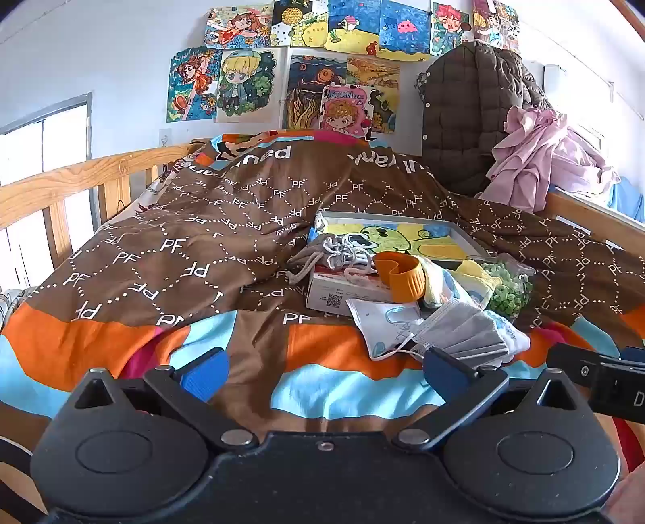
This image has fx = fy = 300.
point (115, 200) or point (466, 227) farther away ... point (466, 227)
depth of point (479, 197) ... 0.827 m
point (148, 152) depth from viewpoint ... 0.683 m
